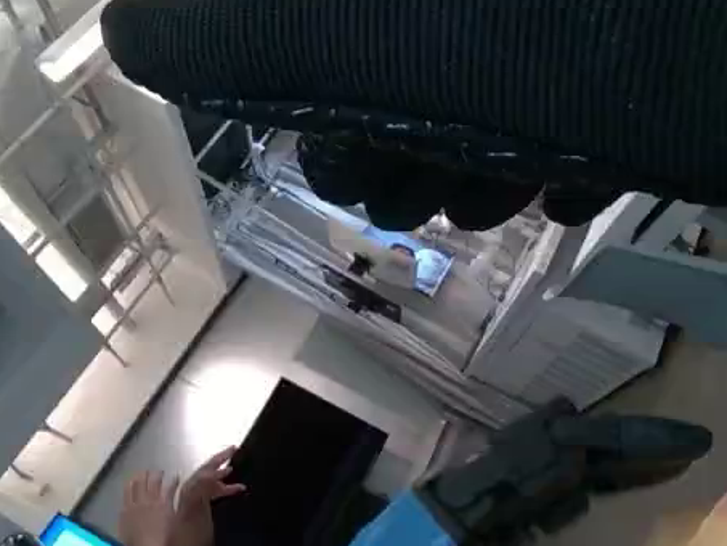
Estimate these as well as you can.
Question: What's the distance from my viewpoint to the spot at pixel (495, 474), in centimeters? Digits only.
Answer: 20.8

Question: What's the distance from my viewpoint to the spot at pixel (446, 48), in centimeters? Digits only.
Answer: 7.7

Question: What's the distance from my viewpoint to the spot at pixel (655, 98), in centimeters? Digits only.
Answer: 7.0

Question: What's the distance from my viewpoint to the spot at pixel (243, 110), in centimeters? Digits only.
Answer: 9.2

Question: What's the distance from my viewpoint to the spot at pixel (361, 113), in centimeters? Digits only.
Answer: 8.5

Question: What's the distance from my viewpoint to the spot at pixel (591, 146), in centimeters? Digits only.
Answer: 7.5

